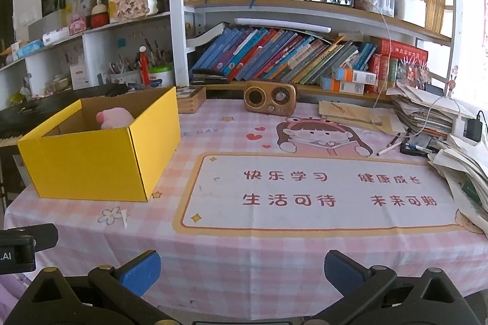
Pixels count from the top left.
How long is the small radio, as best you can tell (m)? Roughly 0.139 meters.
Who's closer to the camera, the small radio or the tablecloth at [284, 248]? The tablecloth.
